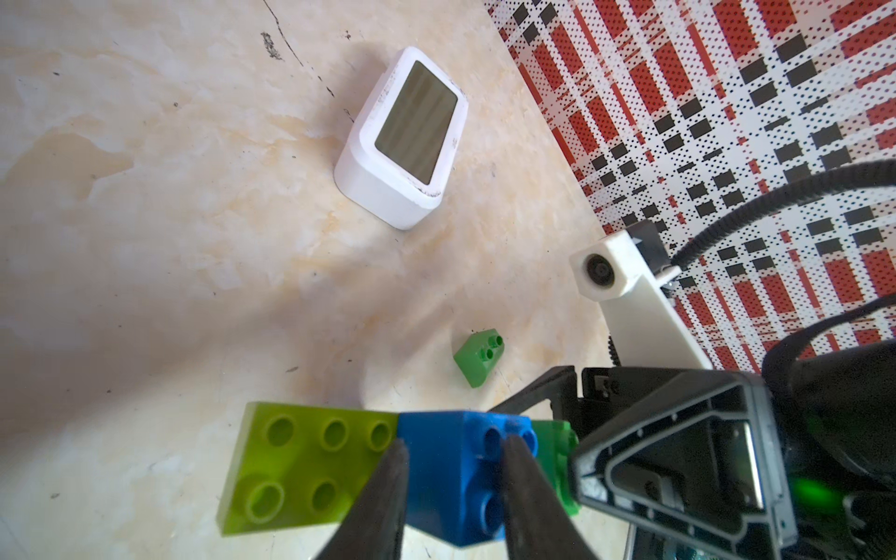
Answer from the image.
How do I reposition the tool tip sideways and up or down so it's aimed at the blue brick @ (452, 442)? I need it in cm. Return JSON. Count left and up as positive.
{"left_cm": 0.0, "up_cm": 0.6}
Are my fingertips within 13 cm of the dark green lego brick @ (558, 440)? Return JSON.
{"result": true}
